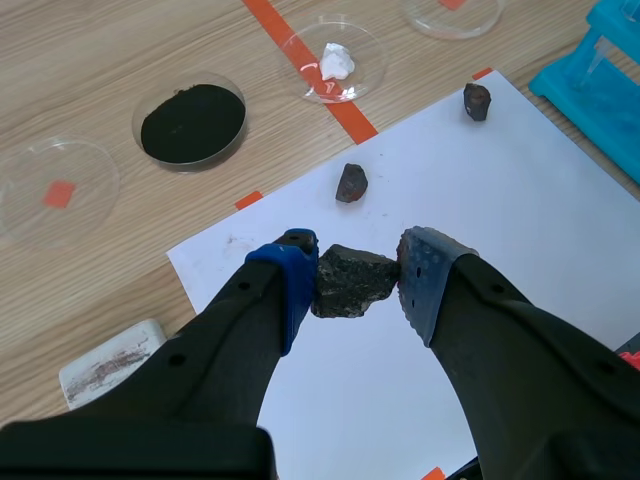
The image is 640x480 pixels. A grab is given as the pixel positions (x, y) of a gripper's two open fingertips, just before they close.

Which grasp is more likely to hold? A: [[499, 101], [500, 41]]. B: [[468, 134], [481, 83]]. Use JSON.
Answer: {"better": "B", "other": "misses"}

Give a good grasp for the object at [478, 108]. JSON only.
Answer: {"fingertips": [[466, 140], [476, 76]]}

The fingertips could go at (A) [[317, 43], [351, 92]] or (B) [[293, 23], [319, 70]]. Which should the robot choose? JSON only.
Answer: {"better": "A", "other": "finger_hits_object"}

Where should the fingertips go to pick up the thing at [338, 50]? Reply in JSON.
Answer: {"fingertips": [[296, 70], [376, 62]]}

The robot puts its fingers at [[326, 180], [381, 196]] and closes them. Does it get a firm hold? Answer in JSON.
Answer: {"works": true}

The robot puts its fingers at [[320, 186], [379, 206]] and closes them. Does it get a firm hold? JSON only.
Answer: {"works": true}

